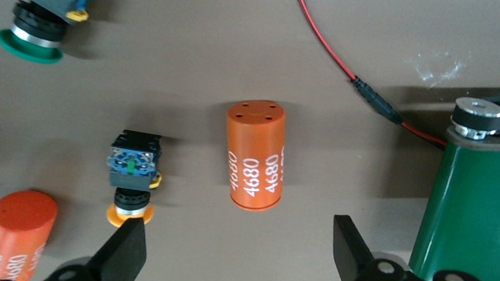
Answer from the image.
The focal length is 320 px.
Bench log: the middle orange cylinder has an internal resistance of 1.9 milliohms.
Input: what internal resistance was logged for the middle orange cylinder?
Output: 1.9 milliohms
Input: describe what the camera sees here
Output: Two orange cylinders, two push-button assemblies with green and orange-yellow caps, a red wire and a large green cylinder sit on a grey-brown surface, with dark gripper fingers at the bottom edge.
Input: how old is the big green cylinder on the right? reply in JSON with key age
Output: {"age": "can't tell from the photo"}
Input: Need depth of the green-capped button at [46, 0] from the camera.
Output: The depth of the green-capped button at [46, 0] is 0.204m.
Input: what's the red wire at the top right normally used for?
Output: Carrying electrical current.
